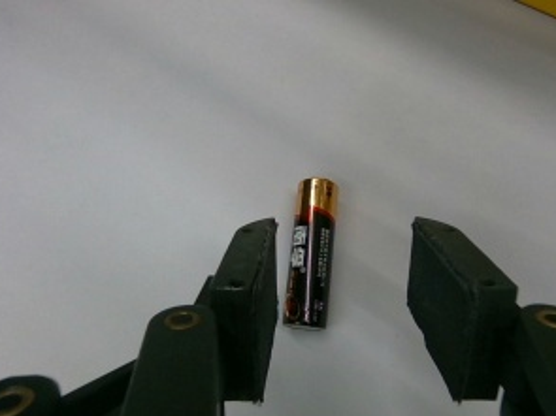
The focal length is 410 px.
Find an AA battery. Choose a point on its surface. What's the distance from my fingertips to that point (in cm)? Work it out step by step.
Where the fingertips would meet: pixel (342, 256), depth: about 11.2 cm
AA battery: pixel (311, 255), depth: about 13.1 cm
Forward = object depth - fingertip depth = 13.1 - 11.2 = 1.9 cm
Right of the fingertips: about -0.8 cm
Down from the fingertips: about 0.1 cm
Total distance = sqrt(forward^2 + right^2 + down^2) = sqrt(1.9^2 + (-0.8)^2 + 0.1^2) = 2.1 cm
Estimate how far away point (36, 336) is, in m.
0.138
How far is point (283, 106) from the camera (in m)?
0.162
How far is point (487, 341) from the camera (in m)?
0.073
